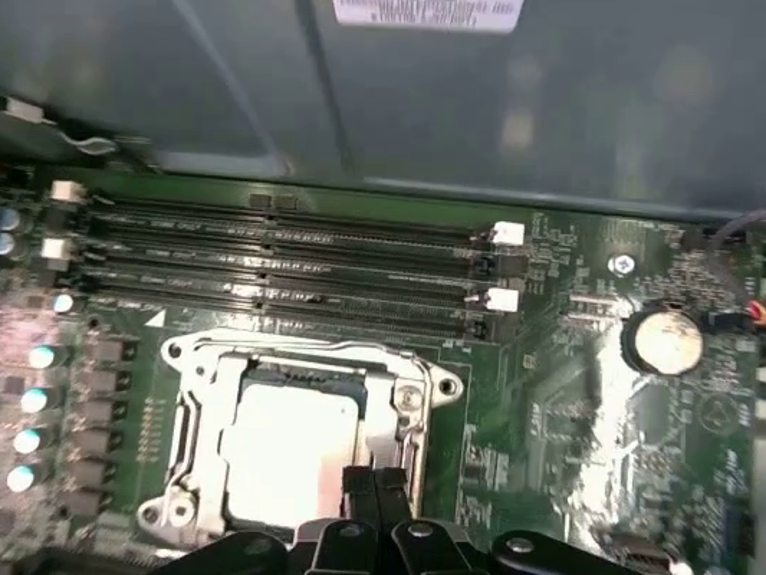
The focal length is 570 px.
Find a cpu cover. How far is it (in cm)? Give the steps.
Pixel: (207, 410)
Opposite edges: (173, 435), (425, 460)
Span in the image = √((425 - 173)² + (460 - 435)²) = 253 px
Real span ≈ 8.3 cm
Distance from the camera = focal length · real span / span in the image = 570 · 8.3 / 253 = 18.7 cm
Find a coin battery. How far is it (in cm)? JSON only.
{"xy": [660, 339], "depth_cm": 17.7}
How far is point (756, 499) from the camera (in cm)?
18.6
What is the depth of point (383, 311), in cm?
19.1
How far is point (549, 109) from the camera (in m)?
0.12
